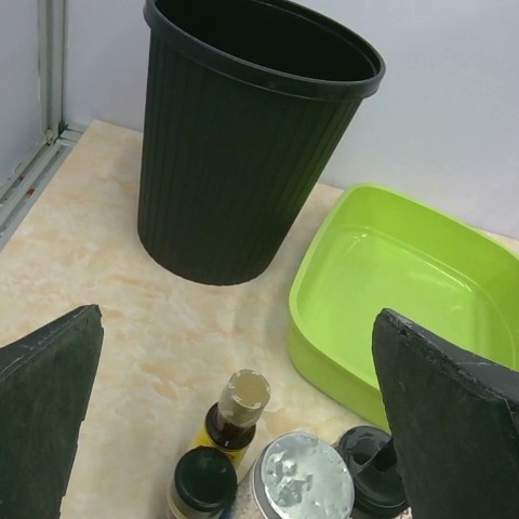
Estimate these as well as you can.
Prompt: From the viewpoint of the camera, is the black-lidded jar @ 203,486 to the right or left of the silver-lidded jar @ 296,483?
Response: left

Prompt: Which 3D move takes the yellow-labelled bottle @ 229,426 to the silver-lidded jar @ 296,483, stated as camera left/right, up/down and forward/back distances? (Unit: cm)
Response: right by 3.8 / down by 1.7 / back by 4.3

